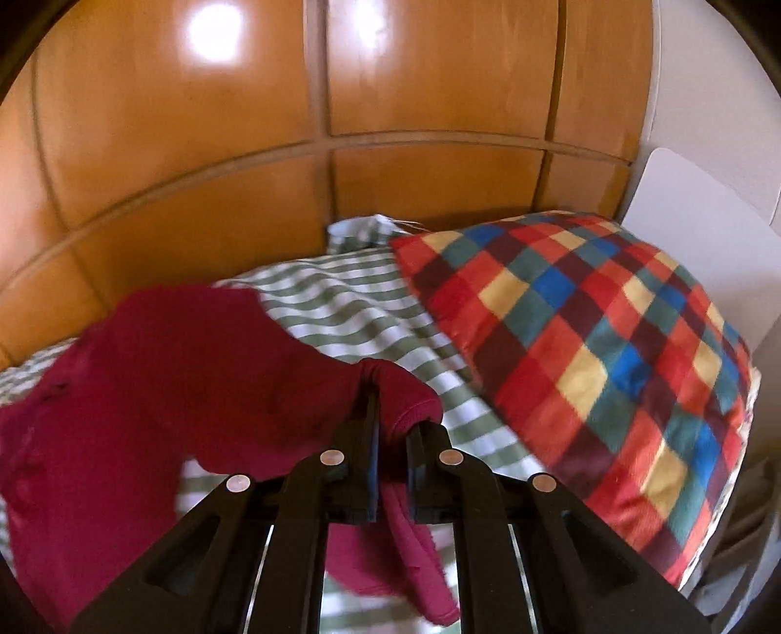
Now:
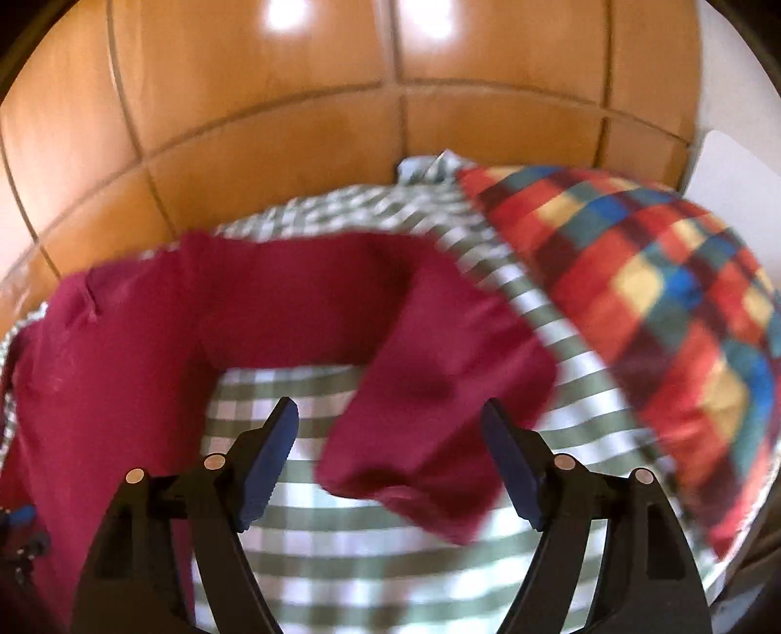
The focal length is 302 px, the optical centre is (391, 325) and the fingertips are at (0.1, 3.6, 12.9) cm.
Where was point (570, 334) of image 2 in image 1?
[510, 442]
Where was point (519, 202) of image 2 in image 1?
[460, 284]
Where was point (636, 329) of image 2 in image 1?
[580, 431]
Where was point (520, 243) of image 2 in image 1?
[461, 339]
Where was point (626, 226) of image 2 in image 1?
[572, 307]
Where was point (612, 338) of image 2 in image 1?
[554, 444]
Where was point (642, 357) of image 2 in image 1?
[584, 458]
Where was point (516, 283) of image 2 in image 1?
[458, 390]
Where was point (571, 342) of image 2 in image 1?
[510, 449]
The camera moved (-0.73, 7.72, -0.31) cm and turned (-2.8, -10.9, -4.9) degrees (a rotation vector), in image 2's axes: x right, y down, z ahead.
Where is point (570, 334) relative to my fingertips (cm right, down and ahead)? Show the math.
In image 1: (510, 442)
Lens distortion: too large to triangulate
Depth ≈ 18.0 cm
Right of the camera ≈ 12.2 cm
Down from the camera ≈ 0.6 cm
Offset = (right, down, depth) - fingertips = (12.2, 0.6, 18.0) - (0.1, 3.6, 12.9) = (12.1, -3.0, 5.1) cm
If I closed now, would that point be between the fingertips? no
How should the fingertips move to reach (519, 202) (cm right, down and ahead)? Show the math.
In image 1: (460, 284)
Lens distortion: too large to triangulate
Depth ≈ 25.8 cm
Right of the camera ≈ 12.5 cm
Down from the camera ≈ -12.1 cm
Offset = (right, down, depth) - fingertips = (12.5, -12.1, 25.8) - (0.1, 3.6, 12.9) = (12.4, -15.7, 12.9) cm
If I closed now, would that point be between the fingertips? no
